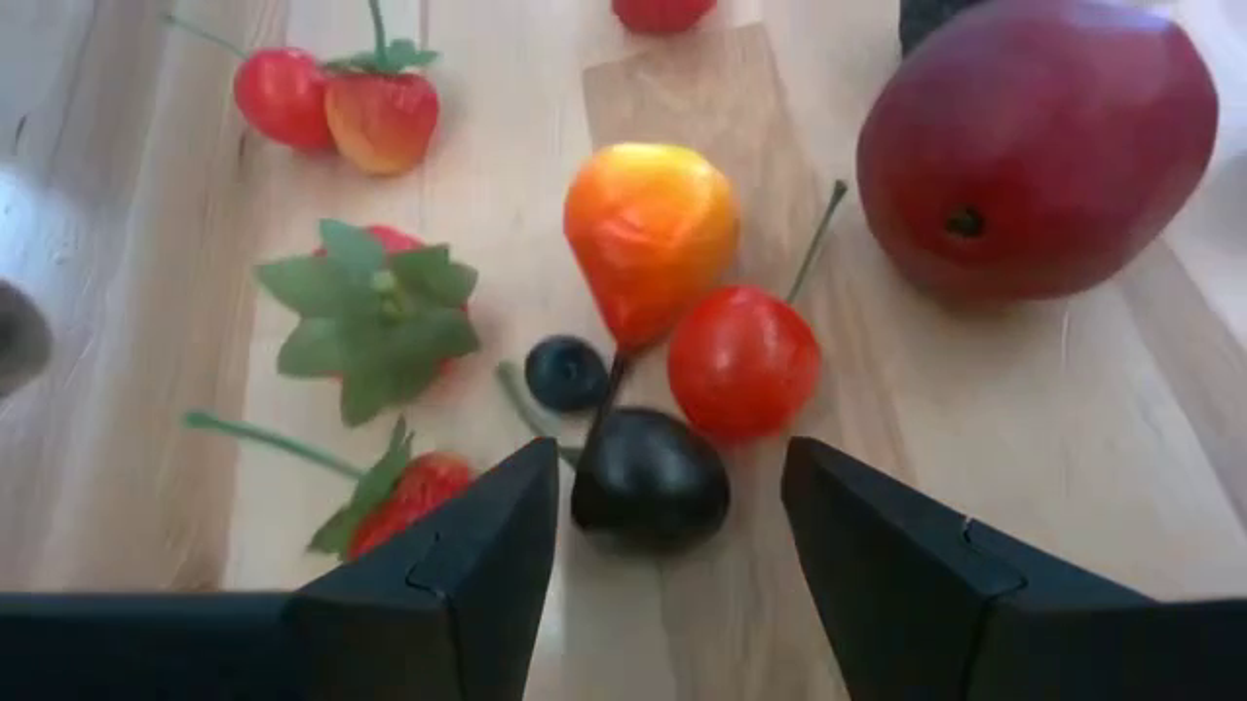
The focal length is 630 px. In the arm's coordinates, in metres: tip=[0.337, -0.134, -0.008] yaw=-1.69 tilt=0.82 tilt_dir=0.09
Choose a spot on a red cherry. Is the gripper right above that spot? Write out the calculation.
Red cherry: pixel (743, 365)
Spot straight below the gripper: (686, 466)
Gap right in the image ≈ 0.012 m
Gap up in the image ≈ 0.012 m
Image right, in the arm's axes = (cos(yaw), sin(yaw)) = (cos(-1.69), sin(-1.69)) = (-0.119, -0.993)
Image up, in the arm's axes = (-sin(yaw), cos(yaw)) = (0.993, -0.119)
Move = gap right · image right + gap up · image up = 0.012 · (-0.119, -0.993) + 0.012 · (0.993, -0.119) = (0.010, -0.013) m
Target = tip + move = (0.337, -0.134) + (0.010, -0.013) = (0.347, -0.147) m
Length of the move = √(0.010² + (-0.013)²) = 0.016 m
Lined up (within 0.02 m)? 0.016 < 0.02, so yes
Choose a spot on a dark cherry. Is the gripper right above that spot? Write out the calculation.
Dark cherry: pixel (647, 478)
Spot straight below the gripper: (686, 466)
Gap right in the image ≈ -0.004 m
Gap up in the image ≈ -0.005 m
Image right, in the arm's axes = (cos(yaw), sin(yaw)) = (cos(-1.69), sin(-1.69)) = (-0.119, -0.993)
Image up, in the arm's axes = (-sin(yaw), cos(yaw)) = (0.993, -0.119)
Move = gap right · image right + gap up · image up = -0.004 · (-0.119, -0.993) + (-0.005) · (0.993, -0.119) = (-0.004, 0.005) m
Target = tip + move = (0.337, -0.134) + (-0.004, 0.005) = (0.333, -0.129) m
Length of the move = √((-0.004)² + 0.005²) = 0.006 m
Lined up (within 0.02 m)? 0.006 < 0.02, so yes
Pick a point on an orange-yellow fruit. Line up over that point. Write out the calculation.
Orange-yellow fruit: pixel (649, 222)
Spot straight below the gripper: (686, 466)
Gap right in the image ≈ -0.001 m
Gap up in the image ≈ 0.037 m
Image right, in the arm's axes = (cos(yaw), sin(yaw)) = (cos(-1.69), sin(-1.69)) = (-0.119, -0.993)
Image up, in the arm's axes = (-sin(yaw), cos(yaw)) = (0.993, -0.119)
Move = gap right · image right + gap up · image up = -0.001 · (-0.119, -0.993) + 0.037 · (0.993, -0.119) = (0.037, -0.003) m
Target = tip + move = (0.337, -0.134) + (0.037, -0.003) = (0.374, -0.137) m
Length of the move = √(0.037² + (-0.003)²) = 0.037 m
Lined up to begin with (within 0.02 m)? 0.037 ≥ 0.02, so no
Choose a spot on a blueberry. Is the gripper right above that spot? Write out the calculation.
Blueberry: pixel (567, 370)
Spot straight below the gripper: (686, 466)
Gap right in the image ≈ -0.021 m
Gap up in the image ≈ 0.019 m
Image right, in the arm's axes = (cos(yaw), sin(yaw)) = (cos(-1.69), sin(-1.69)) = (-0.119, -0.993)
Image up, in the arm's axes = (-sin(yaw), cos(yaw)) = (0.993, -0.119)
Move = gap right · image right + gap up · image up = -0.021 · (-0.119, -0.993) + 0.019 · (0.993, -0.119) = (0.021, 0.019) m
Target = tip + move = (0.337, -0.134) + (0.021, 0.019) = (0.358, -0.115) m
Length of the move = √(0.021² + 0.019²) = 0.028 m
Lined up (within 0.02 m)? 0.028 ≥ 0.02, so no
